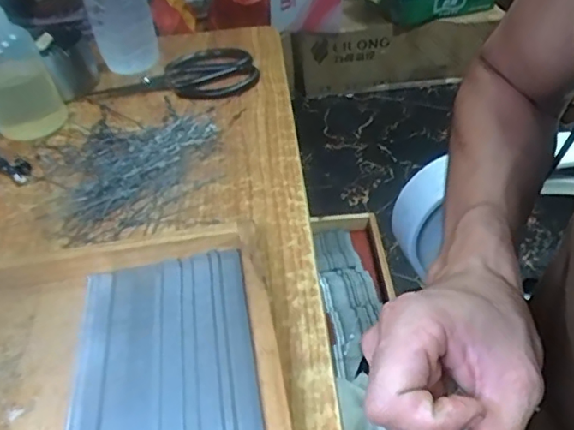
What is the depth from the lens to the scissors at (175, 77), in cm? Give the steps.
Edges: (92, 91), (245, 90)
Real size parallel to the image plane ≈ 16.5 cm
Size in the image = √((245 - 92)² + (91 - 90)²) = 153 px
Focal length ≈ 540 px
Depth = focal length · real size / size in the image = 540 · 16.5 / 153 = 58.2 cm
